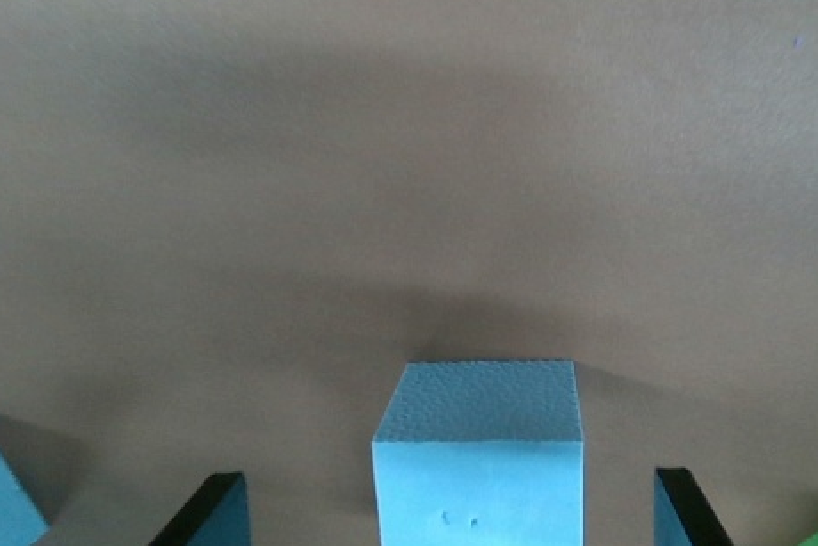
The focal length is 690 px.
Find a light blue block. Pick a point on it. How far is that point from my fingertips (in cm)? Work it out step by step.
Where the fingertips would meet: pixel (451, 482), depth: about 16.4 cm
Light blue block: pixel (479, 441), depth: about 19.4 cm
Ahead = object depth - fingertip depth = 19.4 - 16.4 = 3.0 cm
Right of the fingertips: about 0.6 cm
Down from the fingertips: about 0.0 cm
Straight-line distance = sqrt(ahead^2 + right^2 + down^2) = sqrt(3.0^2 + 0.6^2 + 0.0^2) = 3.1 cm
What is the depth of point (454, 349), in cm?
24.8
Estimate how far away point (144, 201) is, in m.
0.243
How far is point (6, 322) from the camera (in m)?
0.254
